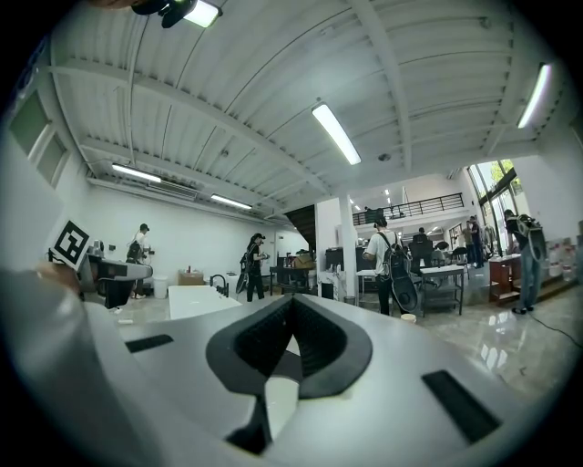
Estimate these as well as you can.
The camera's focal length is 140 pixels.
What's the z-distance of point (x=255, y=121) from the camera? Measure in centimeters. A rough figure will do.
Close to 218 cm.

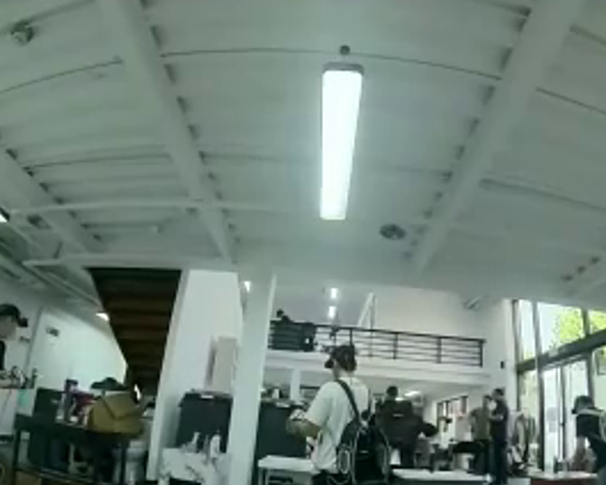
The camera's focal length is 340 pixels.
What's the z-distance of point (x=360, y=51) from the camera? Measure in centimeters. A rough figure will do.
Close to 243 cm.

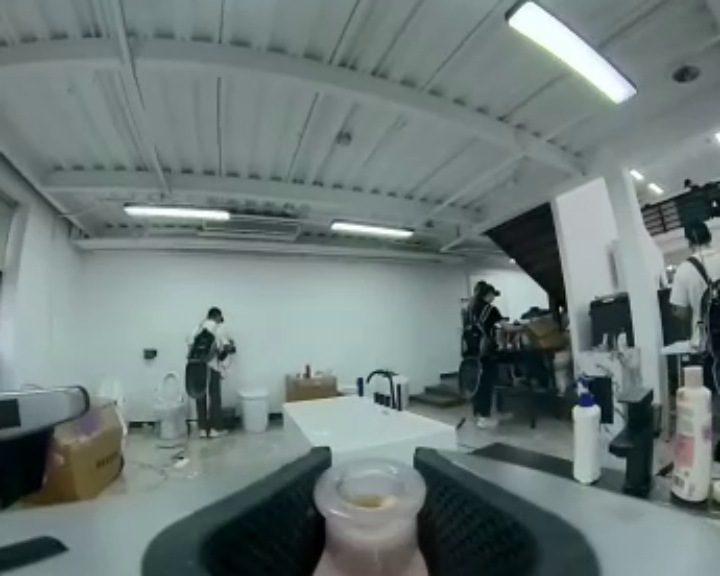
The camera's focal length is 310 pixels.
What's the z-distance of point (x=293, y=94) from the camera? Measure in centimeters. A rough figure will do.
Close to 300 cm.

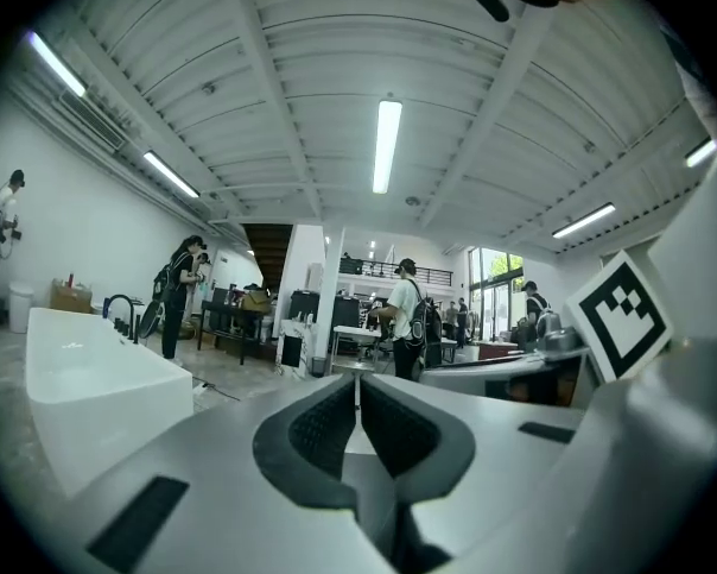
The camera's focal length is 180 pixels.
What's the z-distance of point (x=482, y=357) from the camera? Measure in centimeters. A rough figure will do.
Close to 385 cm.

